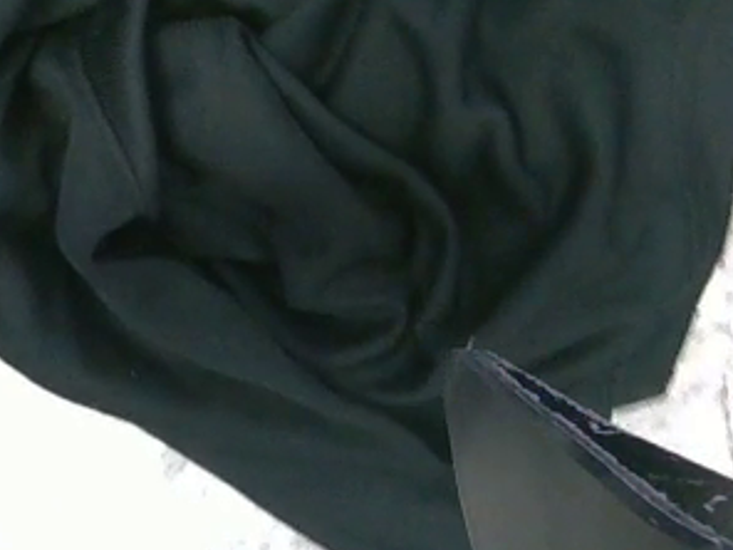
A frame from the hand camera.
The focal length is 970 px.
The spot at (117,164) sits 8.0 inches from the camera.
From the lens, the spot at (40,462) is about 10.6 inches away.
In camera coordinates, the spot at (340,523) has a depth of 10.8 inches.
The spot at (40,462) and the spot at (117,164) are 4.3 inches apart.
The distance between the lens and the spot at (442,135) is 9.2 inches.
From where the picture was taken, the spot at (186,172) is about 9.0 inches away.
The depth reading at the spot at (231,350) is 8.9 inches.
